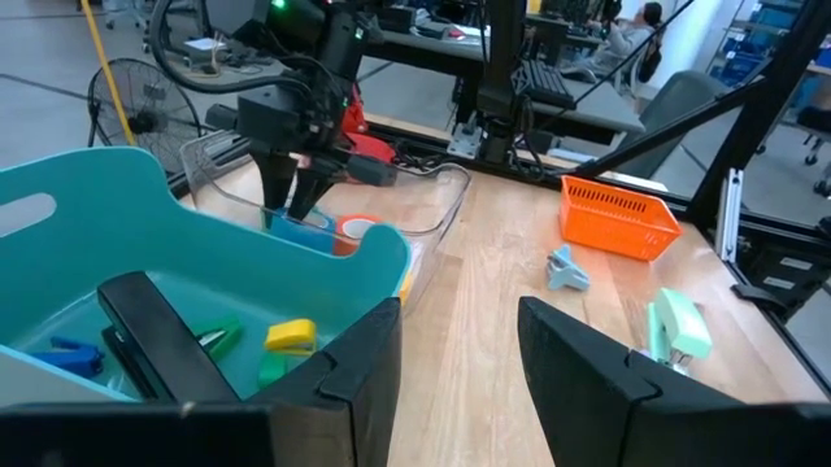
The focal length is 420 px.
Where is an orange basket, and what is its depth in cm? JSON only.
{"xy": [618, 221], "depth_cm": 55.2}
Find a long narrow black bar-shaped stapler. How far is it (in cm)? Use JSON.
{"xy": [179, 370], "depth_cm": 26.8}
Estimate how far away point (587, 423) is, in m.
0.071
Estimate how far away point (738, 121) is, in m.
0.625
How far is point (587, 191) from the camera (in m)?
0.642
